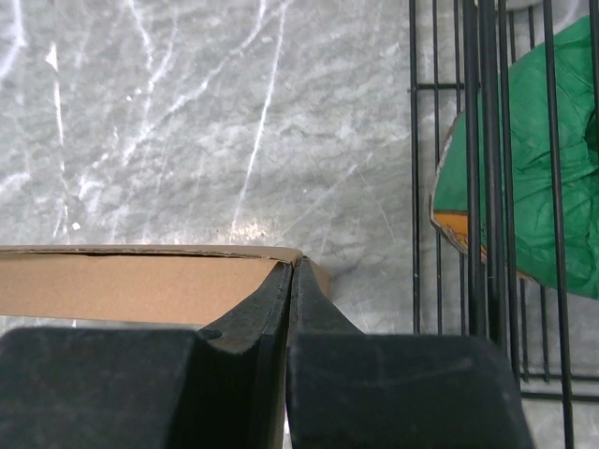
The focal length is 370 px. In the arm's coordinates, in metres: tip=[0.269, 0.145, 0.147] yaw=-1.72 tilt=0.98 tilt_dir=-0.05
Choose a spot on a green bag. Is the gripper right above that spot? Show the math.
Green bag: at (578, 147)
Spot straight below the gripper: (330, 264)
Gap right in the picture ≈ 0.115 m
Gap up in the picture ≈ 0.048 m
Picture right, in the arm's axes = (cos(yaw), sin(yaw)) = (cos(-1.72), sin(-1.72)) = (-0.149, -0.989)
Picture up, in the arm's axes = (-sin(yaw), cos(yaw)) = (0.989, -0.149)
Move = gap right × picture right + gap up × picture up = 0.115 × (-0.149, -0.989) + 0.048 × (0.989, -0.149) = (0.030, -0.121) m
Goal = tip + move = (0.269, 0.145) + (0.030, -0.121) = (0.299, 0.024) m
Distance to move = √(0.030² + (-0.121)²) = 0.125 m
Lined up (within 0.02 m)? 0.125 ≥ 0.02, so no
